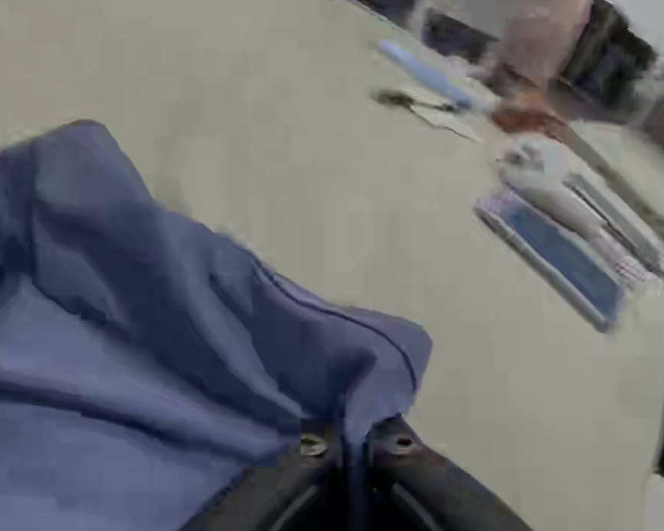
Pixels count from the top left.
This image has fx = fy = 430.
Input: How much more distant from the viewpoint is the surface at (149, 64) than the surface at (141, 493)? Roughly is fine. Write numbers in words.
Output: seventeen centimetres
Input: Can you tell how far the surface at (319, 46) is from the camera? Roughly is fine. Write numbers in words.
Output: forty-three centimetres
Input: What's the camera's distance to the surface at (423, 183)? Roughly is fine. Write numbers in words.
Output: thirty-one centimetres
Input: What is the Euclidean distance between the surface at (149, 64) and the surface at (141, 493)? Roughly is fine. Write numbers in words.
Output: twenty-eight centimetres
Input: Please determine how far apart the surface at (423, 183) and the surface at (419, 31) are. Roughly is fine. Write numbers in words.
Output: ninety-one centimetres
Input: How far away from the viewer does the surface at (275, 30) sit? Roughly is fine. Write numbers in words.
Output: forty-two centimetres
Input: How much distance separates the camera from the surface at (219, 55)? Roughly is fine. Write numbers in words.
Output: thirty-two centimetres
